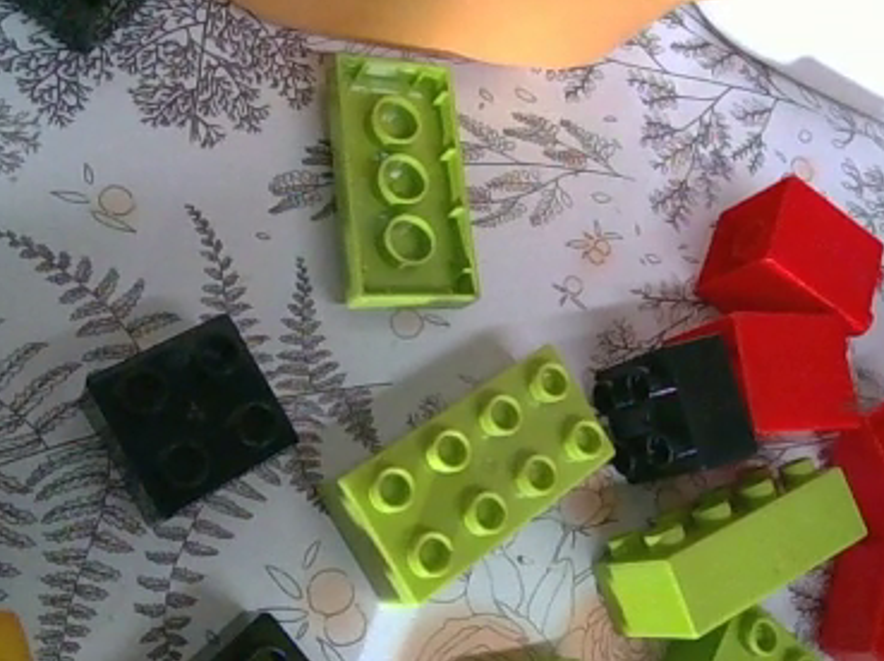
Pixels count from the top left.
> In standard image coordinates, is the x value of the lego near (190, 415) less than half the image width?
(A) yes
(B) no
(A) yes
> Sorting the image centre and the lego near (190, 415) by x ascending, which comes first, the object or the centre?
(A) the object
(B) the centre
(A) the object
